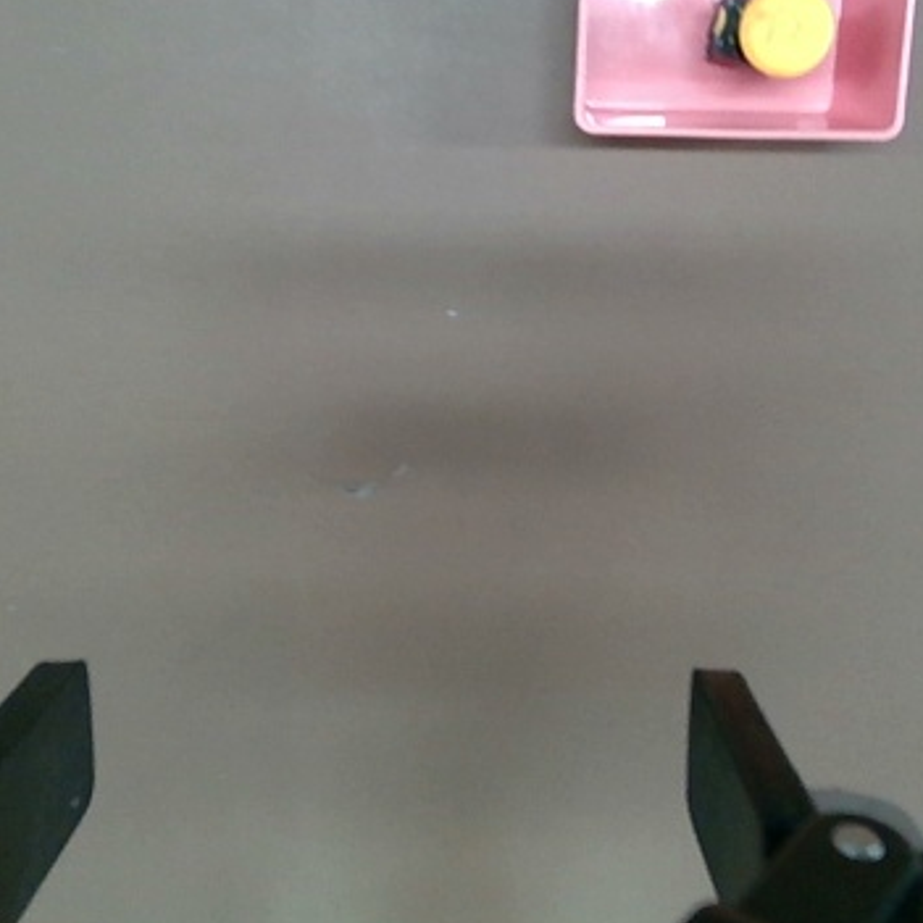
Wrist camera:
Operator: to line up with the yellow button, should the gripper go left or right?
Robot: right
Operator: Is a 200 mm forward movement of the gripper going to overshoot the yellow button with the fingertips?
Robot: No.
